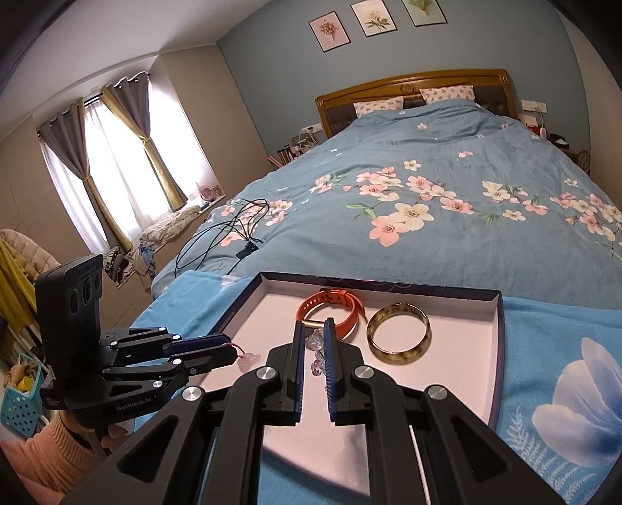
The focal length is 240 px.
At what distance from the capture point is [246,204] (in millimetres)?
1084

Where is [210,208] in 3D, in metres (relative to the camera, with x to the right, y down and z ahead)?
(-1.047, -0.618, 2.231)

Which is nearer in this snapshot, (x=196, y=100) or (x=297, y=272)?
(x=297, y=272)

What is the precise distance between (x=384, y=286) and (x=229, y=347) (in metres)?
0.16

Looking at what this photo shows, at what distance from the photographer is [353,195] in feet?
1.88

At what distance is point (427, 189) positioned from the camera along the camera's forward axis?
0.57m

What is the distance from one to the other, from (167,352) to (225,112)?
9.322ft

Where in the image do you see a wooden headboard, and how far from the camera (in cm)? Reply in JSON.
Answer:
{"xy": [411, 83], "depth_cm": 137.7}

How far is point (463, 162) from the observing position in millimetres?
681

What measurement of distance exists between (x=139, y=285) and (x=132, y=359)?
2056 millimetres

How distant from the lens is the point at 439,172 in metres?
0.65

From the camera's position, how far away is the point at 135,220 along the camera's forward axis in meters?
1.90

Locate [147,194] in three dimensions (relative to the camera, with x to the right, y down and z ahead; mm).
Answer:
(-1724, -784, 1979)

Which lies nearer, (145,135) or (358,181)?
(358,181)

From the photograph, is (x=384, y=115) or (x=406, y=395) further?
(x=384, y=115)

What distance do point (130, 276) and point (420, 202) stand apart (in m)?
2.15

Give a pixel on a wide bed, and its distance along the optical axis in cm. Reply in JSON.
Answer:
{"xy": [446, 186], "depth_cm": 57.8}

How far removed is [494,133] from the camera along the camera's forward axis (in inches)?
33.82

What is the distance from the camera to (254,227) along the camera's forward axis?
0.85 metres
